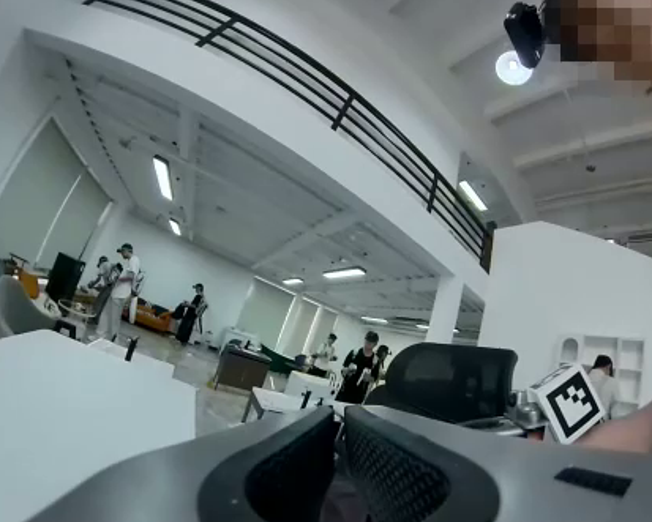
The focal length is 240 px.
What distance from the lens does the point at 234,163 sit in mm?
2630

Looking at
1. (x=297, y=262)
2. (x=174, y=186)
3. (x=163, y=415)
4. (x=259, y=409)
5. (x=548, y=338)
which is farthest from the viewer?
(x=297, y=262)

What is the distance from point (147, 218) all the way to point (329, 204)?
4.613m

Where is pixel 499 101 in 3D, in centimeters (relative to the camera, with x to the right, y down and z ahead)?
(333.7, -325.5, 368.2)

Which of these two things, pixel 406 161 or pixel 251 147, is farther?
pixel 406 161

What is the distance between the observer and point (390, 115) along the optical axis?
2.927m

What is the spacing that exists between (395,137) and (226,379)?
4189 mm

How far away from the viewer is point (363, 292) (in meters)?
4.589

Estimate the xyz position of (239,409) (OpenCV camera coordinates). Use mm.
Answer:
(-1215, 2005, 2794)

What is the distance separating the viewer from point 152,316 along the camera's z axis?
4819 millimetres

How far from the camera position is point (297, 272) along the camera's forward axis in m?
4.864

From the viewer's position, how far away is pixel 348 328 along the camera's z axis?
5.043m

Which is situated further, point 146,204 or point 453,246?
point 146,204

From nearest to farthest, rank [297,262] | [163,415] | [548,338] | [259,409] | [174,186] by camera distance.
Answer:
[163,415], [259,409], [548,338], [174,186], [297,262]

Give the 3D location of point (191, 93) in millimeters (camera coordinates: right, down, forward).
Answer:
(-992, -1272, 1500)

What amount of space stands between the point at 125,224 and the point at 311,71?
5.056 metres

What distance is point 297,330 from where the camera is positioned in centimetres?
479.9

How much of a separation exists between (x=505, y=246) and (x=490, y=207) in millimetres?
2709

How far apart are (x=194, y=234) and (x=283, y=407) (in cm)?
487.9

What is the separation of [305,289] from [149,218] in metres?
3.988

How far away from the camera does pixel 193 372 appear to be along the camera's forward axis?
347.3 cm

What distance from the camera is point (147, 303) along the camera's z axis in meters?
4.740
